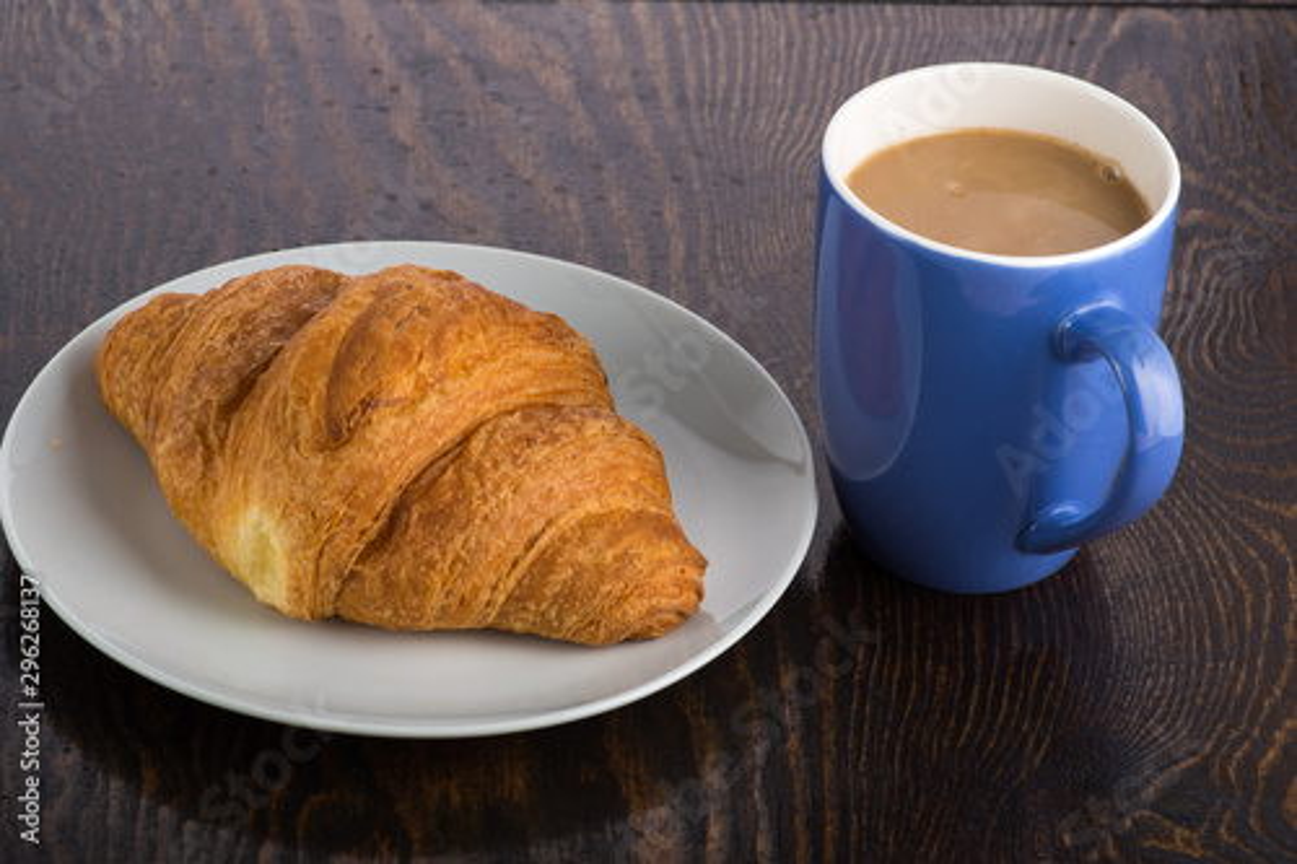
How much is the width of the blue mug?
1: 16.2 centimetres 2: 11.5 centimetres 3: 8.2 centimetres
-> 3
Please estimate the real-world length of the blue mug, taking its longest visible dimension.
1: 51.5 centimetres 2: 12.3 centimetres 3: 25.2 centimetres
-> 2
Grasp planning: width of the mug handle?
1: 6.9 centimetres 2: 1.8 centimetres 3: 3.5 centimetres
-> 3
